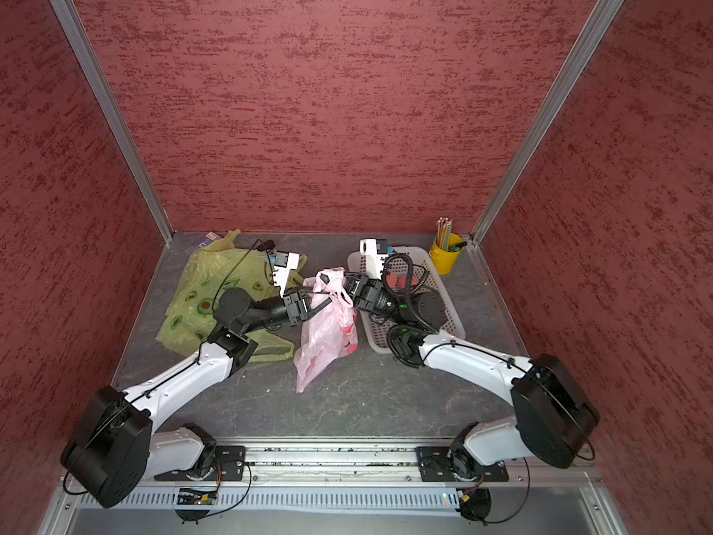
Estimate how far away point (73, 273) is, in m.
0.769
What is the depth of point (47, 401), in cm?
69.6
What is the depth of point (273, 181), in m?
1.079
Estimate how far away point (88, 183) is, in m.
0.822
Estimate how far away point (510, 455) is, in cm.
55.7
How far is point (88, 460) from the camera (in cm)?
42.1
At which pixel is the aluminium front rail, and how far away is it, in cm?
(283, 464), 76.9 cm
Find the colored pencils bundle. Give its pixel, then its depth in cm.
(444, 224), 102.2 cm
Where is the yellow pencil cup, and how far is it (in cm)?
(446, 262), 108.4 cm
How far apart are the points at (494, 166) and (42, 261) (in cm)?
126.0
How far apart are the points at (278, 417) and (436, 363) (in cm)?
44.1
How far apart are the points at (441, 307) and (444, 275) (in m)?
0.578
